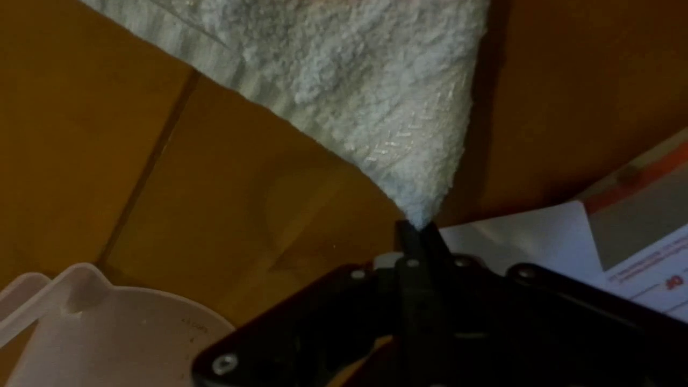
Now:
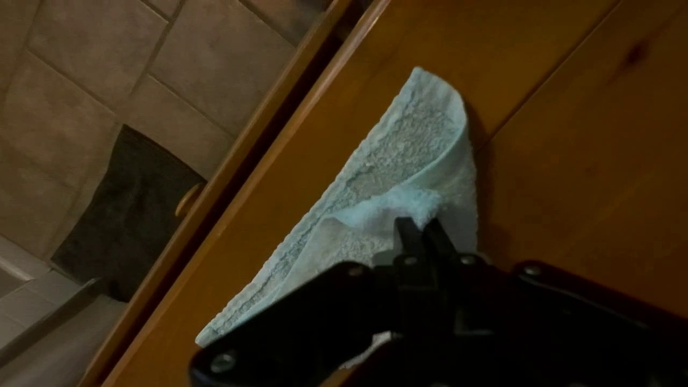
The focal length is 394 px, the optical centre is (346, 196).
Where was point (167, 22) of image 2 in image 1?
out of view
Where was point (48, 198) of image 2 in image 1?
out of view
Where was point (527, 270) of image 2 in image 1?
on the gripper
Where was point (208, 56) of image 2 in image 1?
out of view
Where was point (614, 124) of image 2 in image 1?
out of view
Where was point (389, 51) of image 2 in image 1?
out of view
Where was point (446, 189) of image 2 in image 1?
moved
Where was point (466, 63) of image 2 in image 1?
out of view
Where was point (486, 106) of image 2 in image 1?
out of view
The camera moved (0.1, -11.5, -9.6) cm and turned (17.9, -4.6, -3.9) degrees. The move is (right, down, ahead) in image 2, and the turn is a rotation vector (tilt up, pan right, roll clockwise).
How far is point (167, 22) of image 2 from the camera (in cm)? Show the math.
In image 1: out of view, so can't triangulate
Depth ≈ 112.0 cm
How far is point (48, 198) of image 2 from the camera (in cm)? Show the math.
In image 1: out of view, so can't triangulate
Depth ≈ 135.5 cm
